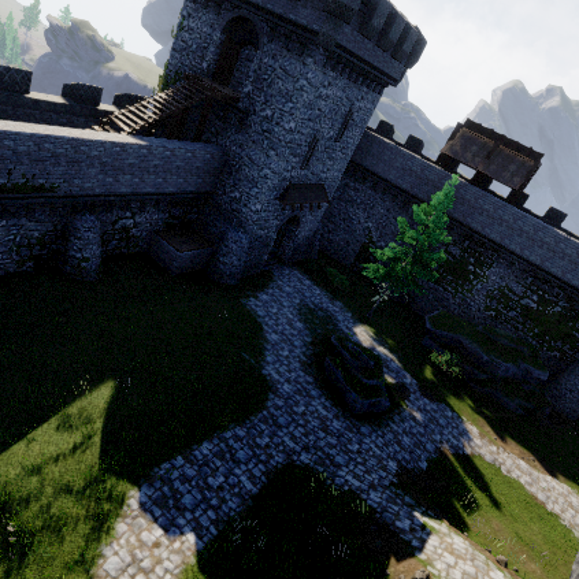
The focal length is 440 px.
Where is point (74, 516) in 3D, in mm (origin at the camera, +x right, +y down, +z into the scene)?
(-6130, 6467, 12472)

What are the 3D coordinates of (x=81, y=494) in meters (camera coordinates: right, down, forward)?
(-6.17, 6.07, 12.96)

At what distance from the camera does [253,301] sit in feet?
84.7

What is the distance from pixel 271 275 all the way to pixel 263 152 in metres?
8.80

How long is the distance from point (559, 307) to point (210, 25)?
29112mm

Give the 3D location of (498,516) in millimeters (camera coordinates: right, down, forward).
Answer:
(9032, 9793, 19094)

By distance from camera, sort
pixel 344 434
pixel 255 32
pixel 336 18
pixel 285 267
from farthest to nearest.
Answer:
pixel 285 267 → pixel 255 32 → pixel 336 18 → pixel 344 434

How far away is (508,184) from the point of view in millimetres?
30613

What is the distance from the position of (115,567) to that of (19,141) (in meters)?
14.4

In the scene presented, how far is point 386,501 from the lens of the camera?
51.0ft

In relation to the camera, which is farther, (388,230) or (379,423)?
(388,230)

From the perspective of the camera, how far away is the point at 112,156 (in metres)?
19.4

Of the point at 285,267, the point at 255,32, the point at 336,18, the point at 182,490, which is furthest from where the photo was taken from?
the point at 285,267

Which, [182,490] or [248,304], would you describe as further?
[248,304]

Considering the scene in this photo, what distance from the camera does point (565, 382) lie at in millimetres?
30508

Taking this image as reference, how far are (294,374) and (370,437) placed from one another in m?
4.56

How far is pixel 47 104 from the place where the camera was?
65.1ft

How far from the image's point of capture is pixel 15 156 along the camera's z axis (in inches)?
632

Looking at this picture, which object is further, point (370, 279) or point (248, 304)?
point (370, 279)

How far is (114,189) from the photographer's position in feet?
67.4

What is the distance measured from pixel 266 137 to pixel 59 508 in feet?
63.9

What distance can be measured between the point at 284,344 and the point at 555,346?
20.9 meters

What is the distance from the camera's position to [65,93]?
2142 centimetres
